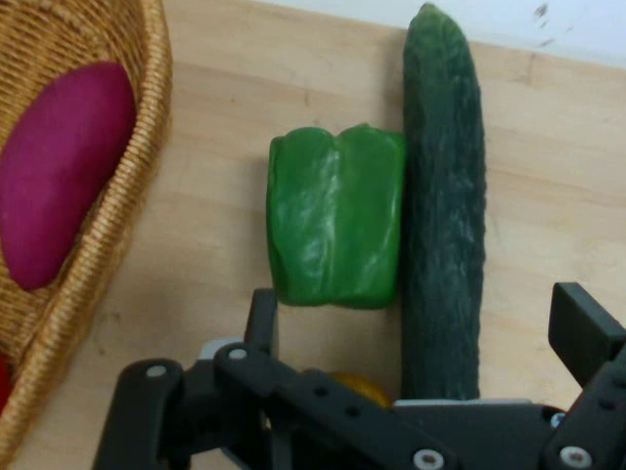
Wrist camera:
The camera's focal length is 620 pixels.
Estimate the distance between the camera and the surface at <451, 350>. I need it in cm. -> 26.6
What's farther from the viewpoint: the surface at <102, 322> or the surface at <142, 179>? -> surface at <102, 322>
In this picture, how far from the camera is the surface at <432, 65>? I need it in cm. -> 29.5
